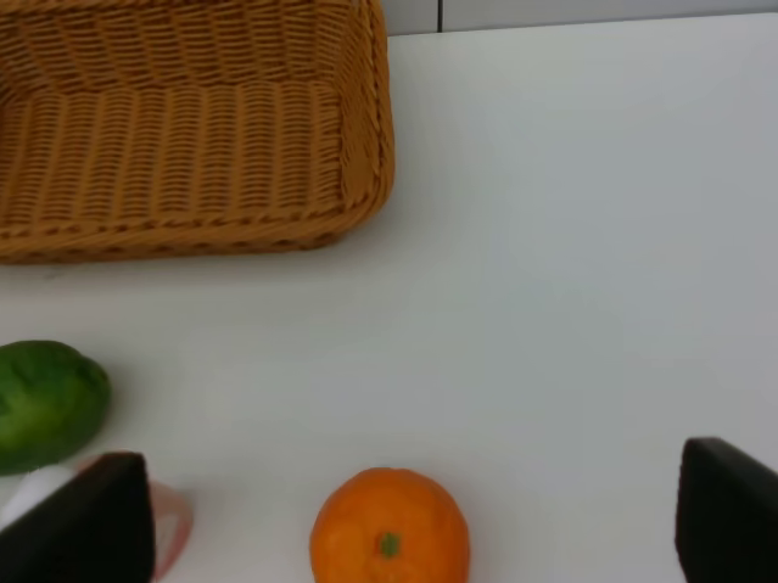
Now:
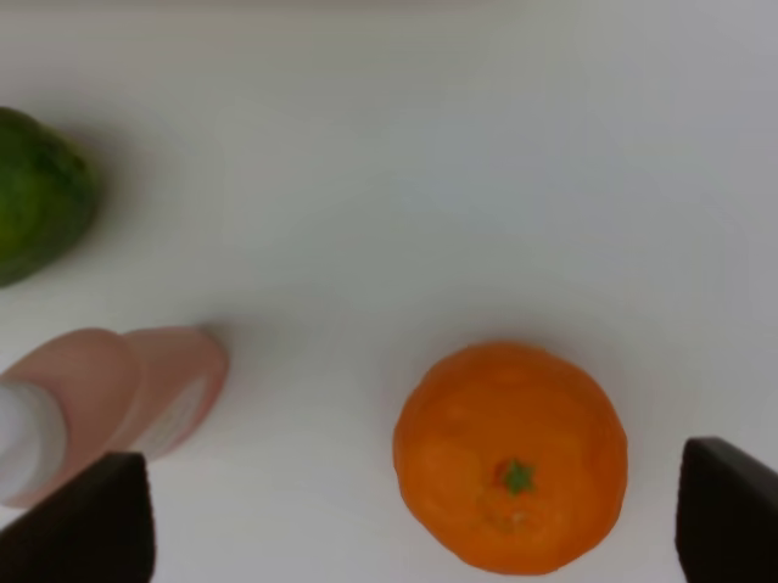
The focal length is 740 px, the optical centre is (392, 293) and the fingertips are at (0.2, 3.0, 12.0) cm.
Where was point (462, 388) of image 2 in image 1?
[351, 495]
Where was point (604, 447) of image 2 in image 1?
[446, 521]
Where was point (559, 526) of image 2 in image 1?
[420, 578]
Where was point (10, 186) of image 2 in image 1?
[59, 382]
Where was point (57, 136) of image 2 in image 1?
[91, 359]
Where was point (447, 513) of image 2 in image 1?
[344, 579]
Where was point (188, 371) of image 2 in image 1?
[166, 503]
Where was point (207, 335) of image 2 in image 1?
[180, 494]
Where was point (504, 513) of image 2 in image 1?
[383, 573]
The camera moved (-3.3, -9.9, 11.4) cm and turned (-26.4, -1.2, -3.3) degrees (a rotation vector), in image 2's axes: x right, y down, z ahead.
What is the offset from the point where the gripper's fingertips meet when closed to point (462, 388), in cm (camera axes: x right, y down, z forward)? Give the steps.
Match in image 1: (351, 495)
Lens distortion: small
With the camera's turn undone = (351, 495) rotated by (26.4, 1.2, 3.3) degrees = (366, 145)
Disparity in y = 145 − 388 = -243 px
Pixels from centre = 145 − 293 = -148 px
Depth = (focal length × move down − pixels from centre × move ahead) / disparity = (740 × (-9.9) − (-148) × 11.4) / (-243) = (-7326 − (-1687.2)) / (-243) = -5638.8 / (-243) = 23.2 cm
Right of the camera = (x − centre x) × depth / focal length = (462 − 392) × 23.2 / 740 = 2.2 cm
Down from the camera = (y − centre y) × depth / focal length = (388 − 293) × 23.2 / 740 = 3.0 cm
From the fingertips = (right, down, depth) − fingertips = (2.2, 3.0, 23.2) − (0.2, 3.0, 12.0) = (2.0, 0.0, 11.2) cm
If I closed now, would that point be between the fingertips? no
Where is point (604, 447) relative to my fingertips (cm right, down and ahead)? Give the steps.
Match in image 1: (446, 521)
Lens distortion: small
With the camera's turn undone = (446, 521) rotated by (26.4, 1.2, 3.3) degrees = (457, 176)
Disparity in y = 176 − 447 = -271 px
Pixels from centre = 176 − 293 = -117 px
Depth = (focal length × move down − pixels from centre × move ahead) / disparity = (740 × (-9.9) − (-117) × 11.4) / (-271) = (-7326 − (-1333.8)) / (-271) = -5992.2 / (-271) = 22.1 cm
Right of the camera = (x − centre x) × depth / focal length = (604 − 392) × 22.1 / 740 = 6.3 cm
Down from the camera = (y − centre y) × depth / focal length = (447 − 293) × 22.1 / 740 = 4.6 cm
From the fingertips = (right, down, depth) − fingertips = (6.3, 4.6, 22.1) − (0.2, 3.0, 12.0) = (6.1, 1.6, 10.1) cm
If I closed now, would that point be between the fingertips? no
